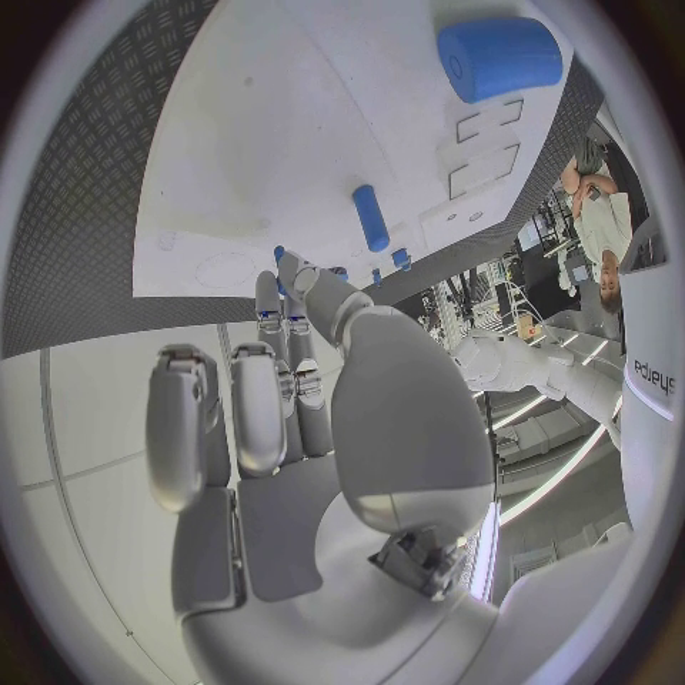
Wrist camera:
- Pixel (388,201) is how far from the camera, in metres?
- about 0.156 m
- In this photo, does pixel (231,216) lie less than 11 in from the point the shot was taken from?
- yep
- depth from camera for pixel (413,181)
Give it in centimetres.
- about 13.6 cm
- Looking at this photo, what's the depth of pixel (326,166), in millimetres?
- about 105 mm
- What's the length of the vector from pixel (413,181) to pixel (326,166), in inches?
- about 3.2 in
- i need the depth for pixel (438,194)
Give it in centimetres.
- about 15.6 cm
